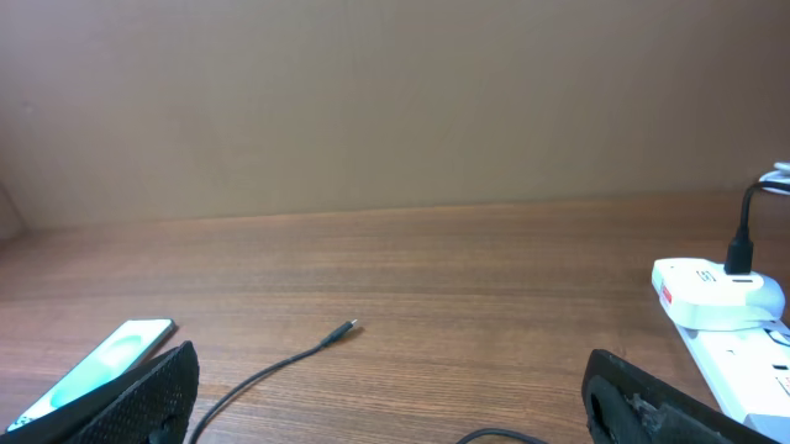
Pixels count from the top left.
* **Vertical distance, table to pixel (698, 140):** 7.2 cm
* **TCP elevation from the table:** 18.6 cm
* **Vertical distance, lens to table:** 25.7 cm
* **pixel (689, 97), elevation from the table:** 12.9 cm
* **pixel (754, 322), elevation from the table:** 3.3 cm
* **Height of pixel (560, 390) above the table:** 0.0 cm
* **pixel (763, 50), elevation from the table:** 17.2 cm
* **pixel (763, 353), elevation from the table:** 2.6 cm
